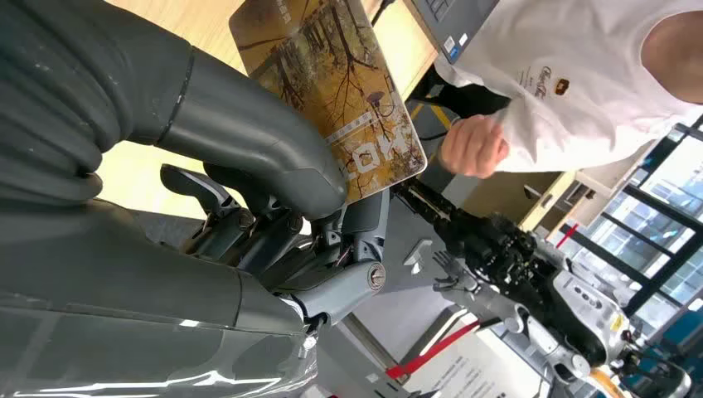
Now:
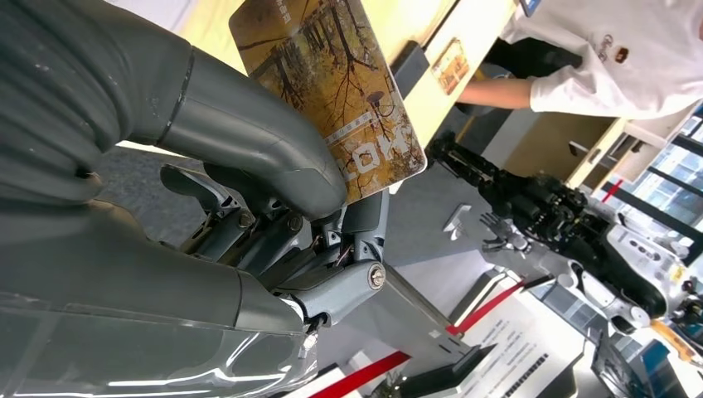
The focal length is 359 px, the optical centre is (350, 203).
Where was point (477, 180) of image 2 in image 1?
[434, 217]
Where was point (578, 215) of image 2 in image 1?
[527, 259]
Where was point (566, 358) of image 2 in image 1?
[525, 396]
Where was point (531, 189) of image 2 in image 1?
[485, 230]
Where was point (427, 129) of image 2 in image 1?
hidden
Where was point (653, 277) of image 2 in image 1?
[595, 325]
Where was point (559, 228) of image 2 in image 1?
[509, 270]
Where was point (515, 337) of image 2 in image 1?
[474, 375]
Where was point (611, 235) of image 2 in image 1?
[557, 281]
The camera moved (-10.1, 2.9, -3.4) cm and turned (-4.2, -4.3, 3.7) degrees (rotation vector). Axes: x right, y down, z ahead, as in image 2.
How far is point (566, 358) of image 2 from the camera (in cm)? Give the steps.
Match in image 1: (525, 396)
Lens distortion: small
Without the rotation = (525, 396) rotated by (4.2, 4.3, -3.7) degrees = (564, 358)
Shift in x = 564 − 566 = -2 px, too small to triangulate
Depth by eye ≈ 676.0 cm
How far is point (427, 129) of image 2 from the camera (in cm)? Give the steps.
Match in image 1: hidden, so can't triangulate
Depth by eye ≈ 60.7 cm
